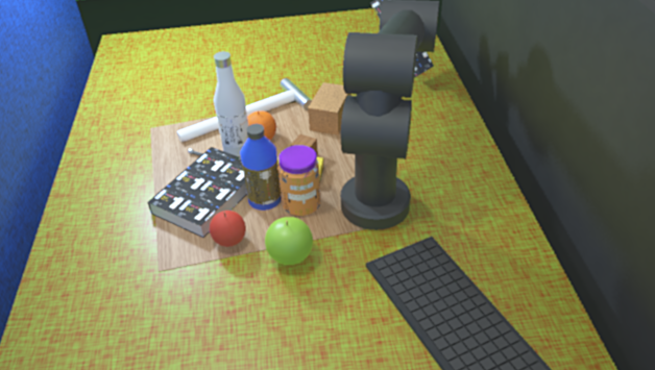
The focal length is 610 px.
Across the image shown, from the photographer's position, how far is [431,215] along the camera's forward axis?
1111mm

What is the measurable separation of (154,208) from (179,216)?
68 mm

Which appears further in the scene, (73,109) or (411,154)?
(73,109)

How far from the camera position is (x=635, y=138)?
2.914 ft

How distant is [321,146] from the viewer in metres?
1.272

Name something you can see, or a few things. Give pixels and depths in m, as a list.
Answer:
- jar (299,180): 1.055 m
- book (201,192): 1.130 m
- bottle (229,106): 1.149 m

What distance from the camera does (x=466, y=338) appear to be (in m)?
0.899

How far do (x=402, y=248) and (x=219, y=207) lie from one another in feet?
1.101

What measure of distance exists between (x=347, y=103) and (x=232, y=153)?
340 millimetres

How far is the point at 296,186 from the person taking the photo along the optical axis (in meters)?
1.063

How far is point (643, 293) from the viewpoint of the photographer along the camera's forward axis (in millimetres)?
912

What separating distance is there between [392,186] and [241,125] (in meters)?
0.329

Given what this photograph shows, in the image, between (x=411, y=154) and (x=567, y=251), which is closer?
(x=567, y=251)

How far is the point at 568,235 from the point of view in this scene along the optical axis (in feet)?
3.704

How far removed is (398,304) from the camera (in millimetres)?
947

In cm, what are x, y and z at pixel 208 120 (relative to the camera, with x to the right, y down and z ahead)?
(-26.1, -14.1, 131.7)

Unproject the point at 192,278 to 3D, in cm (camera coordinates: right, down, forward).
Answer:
(-22.8, 15.8, 101.6)

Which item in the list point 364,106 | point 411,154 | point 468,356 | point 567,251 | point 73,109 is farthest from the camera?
point 73,109
